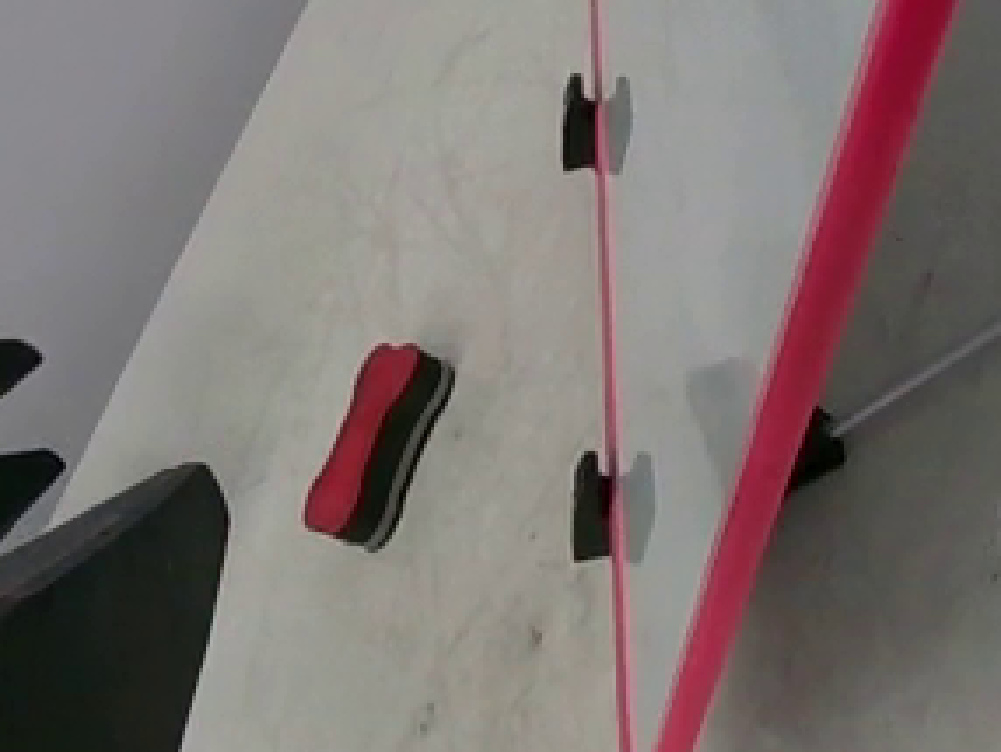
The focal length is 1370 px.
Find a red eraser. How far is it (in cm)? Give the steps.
Pixel: (400, 389)
Opposite edges: (340, 537), (418, 350)
Size in pixels = sqrt((418 - 340)^2 + (537 - 350)^2) = 203 px
Actual size: about 6.9 cm
Distance = focal length * actual size / size in pixels = 1370 * 6.9 / 203 = 46.6 cm
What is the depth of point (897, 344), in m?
0.315
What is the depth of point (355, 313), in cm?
57.6
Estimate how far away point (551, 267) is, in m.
0.462
